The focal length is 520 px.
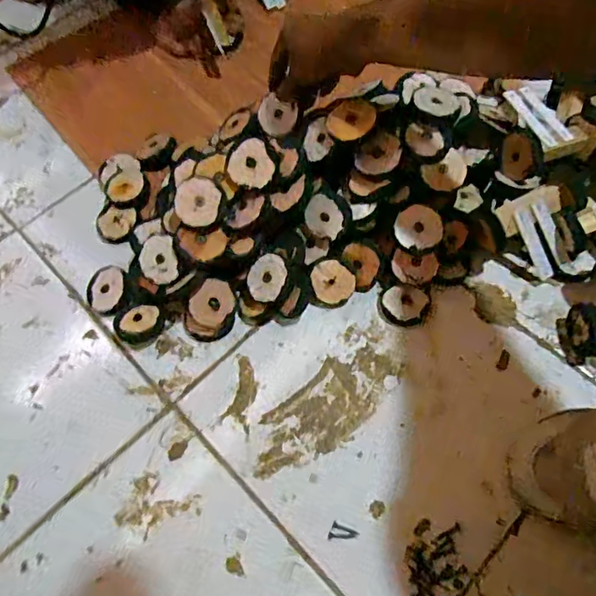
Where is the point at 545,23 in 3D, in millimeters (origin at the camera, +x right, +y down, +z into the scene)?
(238, -264, 484)

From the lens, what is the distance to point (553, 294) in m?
0.541

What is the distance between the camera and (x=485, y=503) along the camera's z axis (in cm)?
45.3

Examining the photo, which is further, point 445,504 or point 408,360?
point 408,360

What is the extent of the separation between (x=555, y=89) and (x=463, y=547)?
1.485 ft

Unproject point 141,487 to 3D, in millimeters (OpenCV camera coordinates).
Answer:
(-144, 175, 491)

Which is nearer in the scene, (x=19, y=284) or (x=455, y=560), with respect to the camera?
(x=455, y=560)

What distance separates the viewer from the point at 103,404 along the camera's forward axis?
53.0 centimetres

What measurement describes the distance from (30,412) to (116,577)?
0.600ft

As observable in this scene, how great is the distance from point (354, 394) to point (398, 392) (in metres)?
0.043

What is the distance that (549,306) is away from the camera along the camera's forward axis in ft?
1.754

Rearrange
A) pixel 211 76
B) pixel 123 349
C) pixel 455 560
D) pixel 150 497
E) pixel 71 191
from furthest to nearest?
pixel 211 76
pixel 71 191
pixel 123 349
pixel 150 497
pixel 455 560

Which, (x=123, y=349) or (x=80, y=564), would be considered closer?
(x=80, y=564)

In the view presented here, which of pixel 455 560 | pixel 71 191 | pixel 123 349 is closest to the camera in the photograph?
pixel 455 560

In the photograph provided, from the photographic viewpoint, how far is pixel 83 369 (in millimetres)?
546

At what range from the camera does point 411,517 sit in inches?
18.04

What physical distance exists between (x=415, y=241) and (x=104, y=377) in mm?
343

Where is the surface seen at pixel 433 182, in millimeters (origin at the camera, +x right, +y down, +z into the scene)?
(138, -117, 518)

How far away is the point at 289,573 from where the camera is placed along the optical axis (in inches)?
17.68

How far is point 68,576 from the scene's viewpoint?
456 millimetres

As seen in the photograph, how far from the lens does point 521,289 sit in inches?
21.56

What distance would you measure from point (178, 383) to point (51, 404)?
12.9 cm

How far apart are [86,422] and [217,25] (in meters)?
0.527
